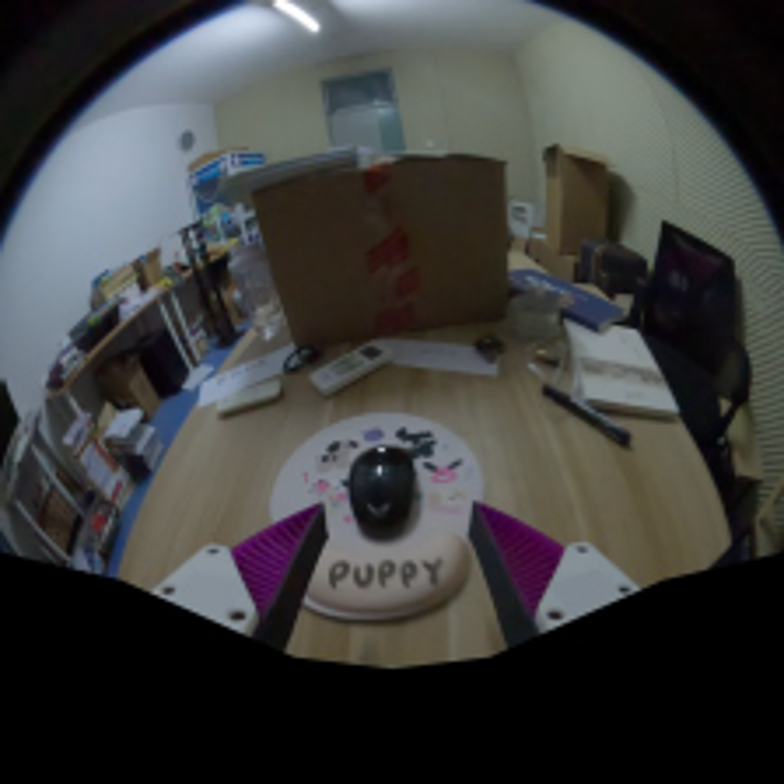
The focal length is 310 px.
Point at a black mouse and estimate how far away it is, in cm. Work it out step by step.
Location: (383, 481)
Opposite edges: (351, 493), (411, 493)
Size in the image = 411 − 351 = 60 px
True size ≈ 5.5 cm
Distance from the camera = focal length × true size ÷ size in the image = 310 × 5.5 ÷ 60 = 28.4 cm
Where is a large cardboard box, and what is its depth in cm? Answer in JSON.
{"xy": [411, 239], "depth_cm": 44.9}
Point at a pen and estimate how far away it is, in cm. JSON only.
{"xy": [603, 421], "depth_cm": 31.4}
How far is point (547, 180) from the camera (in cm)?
163.6
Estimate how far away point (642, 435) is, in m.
0.296
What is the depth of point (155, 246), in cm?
202.2
